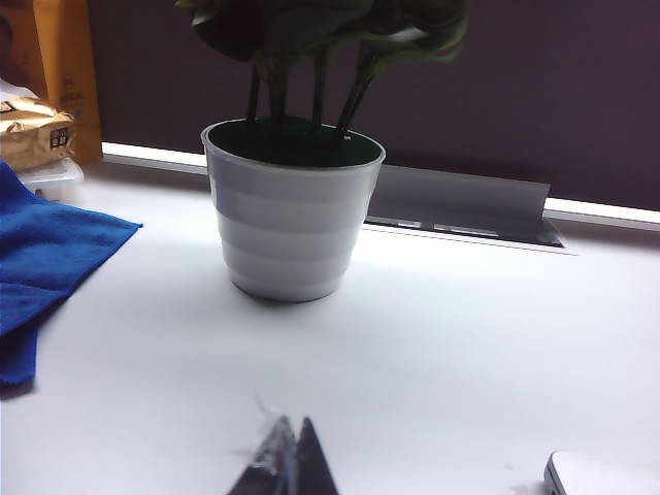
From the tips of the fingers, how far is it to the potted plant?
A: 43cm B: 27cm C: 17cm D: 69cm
B

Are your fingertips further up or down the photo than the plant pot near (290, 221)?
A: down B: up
A

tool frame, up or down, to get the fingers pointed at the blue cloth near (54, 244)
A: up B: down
B

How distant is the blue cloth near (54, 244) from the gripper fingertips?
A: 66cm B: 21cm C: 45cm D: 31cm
C

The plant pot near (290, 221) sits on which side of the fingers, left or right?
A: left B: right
A

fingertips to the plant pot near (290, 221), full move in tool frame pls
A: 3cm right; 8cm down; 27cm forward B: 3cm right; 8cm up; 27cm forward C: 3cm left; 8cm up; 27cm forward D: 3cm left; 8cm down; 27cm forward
D

